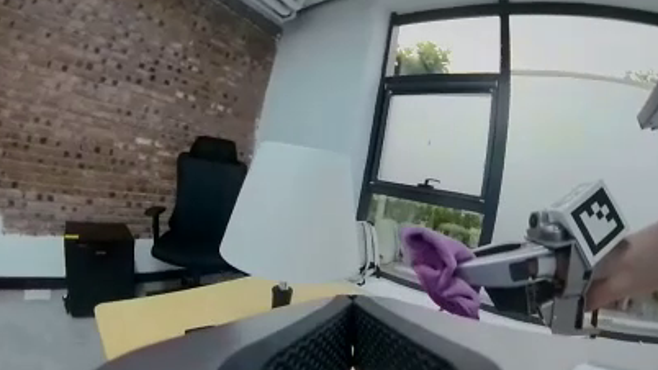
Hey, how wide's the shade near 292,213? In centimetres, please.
Around 17.5 cm.

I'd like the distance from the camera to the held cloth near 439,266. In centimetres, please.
Around 22.0 cm.

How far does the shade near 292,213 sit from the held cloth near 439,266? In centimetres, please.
Around 18.3 cm.

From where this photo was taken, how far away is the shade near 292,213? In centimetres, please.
Around 30.5 cm.

